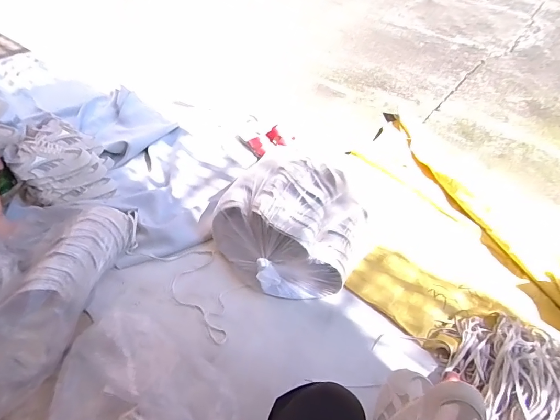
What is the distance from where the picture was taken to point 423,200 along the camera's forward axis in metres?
1.54

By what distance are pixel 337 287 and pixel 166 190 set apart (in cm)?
66.4

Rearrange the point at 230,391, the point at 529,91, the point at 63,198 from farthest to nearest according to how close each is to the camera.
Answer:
1. the point at 529,91
2. the point at 63,198
3. the point at 230,391

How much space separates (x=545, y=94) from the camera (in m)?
2.26

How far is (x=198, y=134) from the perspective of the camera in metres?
1.55

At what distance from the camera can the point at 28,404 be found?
2.735ft

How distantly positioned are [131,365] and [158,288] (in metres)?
0.28

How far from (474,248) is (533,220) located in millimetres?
260

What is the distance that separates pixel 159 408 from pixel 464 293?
86.1cm

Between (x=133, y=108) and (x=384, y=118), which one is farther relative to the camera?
(x=384, y=118)

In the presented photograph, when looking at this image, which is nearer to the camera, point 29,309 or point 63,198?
point 29,309

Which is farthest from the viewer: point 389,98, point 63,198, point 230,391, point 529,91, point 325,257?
point 529,91

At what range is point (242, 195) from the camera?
1.10 meters

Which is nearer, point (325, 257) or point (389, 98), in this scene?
point (325, 257)

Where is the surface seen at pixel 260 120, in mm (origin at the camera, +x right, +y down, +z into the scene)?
(-92, -419, 1726)

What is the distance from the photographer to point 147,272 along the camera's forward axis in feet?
3.64

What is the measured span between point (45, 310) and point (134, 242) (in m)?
0.30

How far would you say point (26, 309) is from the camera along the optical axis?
87.1cm

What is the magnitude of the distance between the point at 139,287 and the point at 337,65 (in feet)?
5.71

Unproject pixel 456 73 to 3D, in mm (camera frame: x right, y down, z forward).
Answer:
(1127, -870, 2359)

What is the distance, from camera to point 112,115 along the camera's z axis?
1615 millimetres

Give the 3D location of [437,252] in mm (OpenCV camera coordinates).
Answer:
(645, 174, 1511)

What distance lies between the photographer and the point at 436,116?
1.89m
